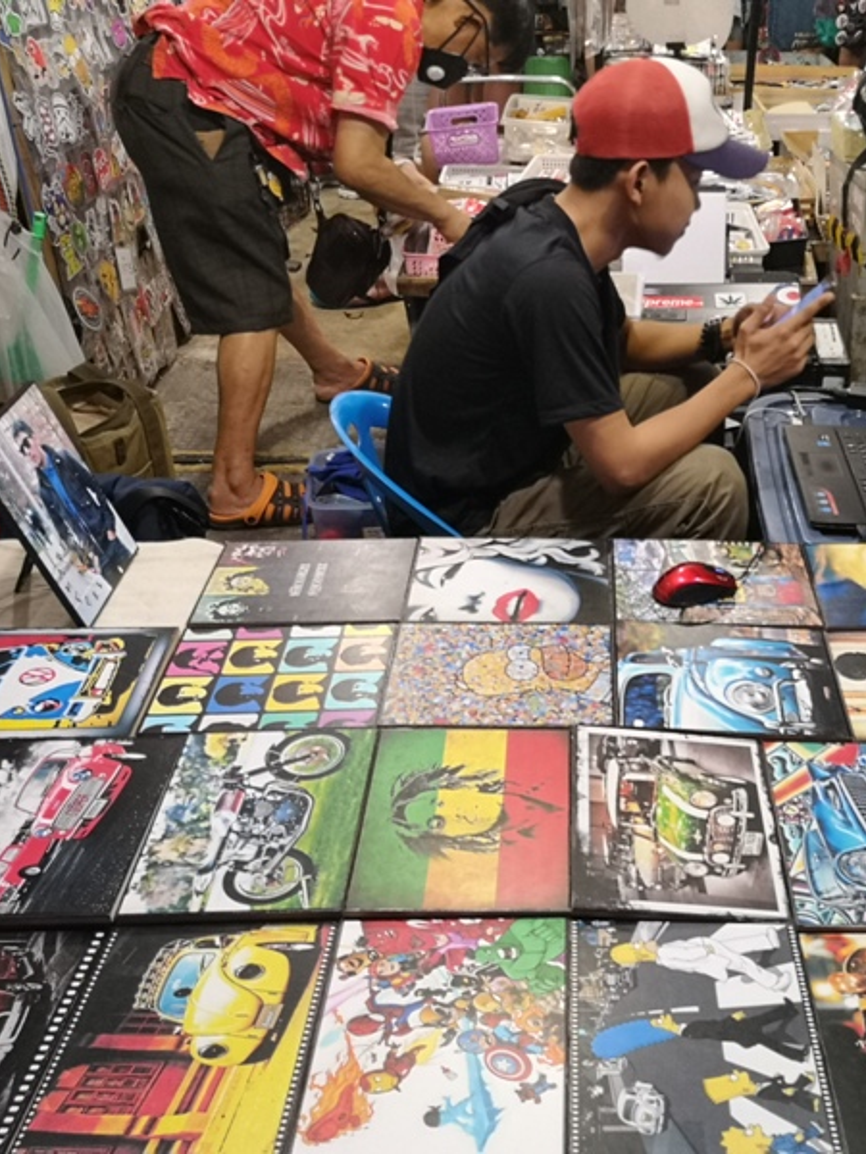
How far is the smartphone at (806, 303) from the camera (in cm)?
188.8
